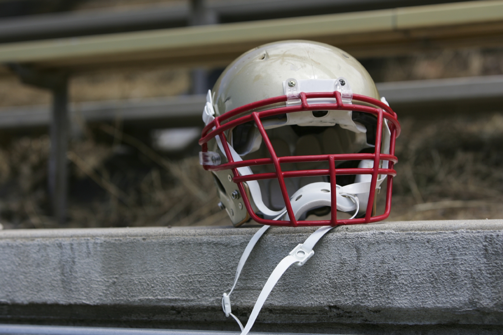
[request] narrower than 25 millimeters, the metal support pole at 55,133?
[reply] no
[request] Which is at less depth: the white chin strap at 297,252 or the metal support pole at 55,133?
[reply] white chin strap
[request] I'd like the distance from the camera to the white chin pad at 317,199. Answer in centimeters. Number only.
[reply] 80.2
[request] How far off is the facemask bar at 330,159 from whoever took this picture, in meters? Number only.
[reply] 0.772
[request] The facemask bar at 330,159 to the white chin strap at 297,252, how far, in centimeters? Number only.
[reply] 11.6
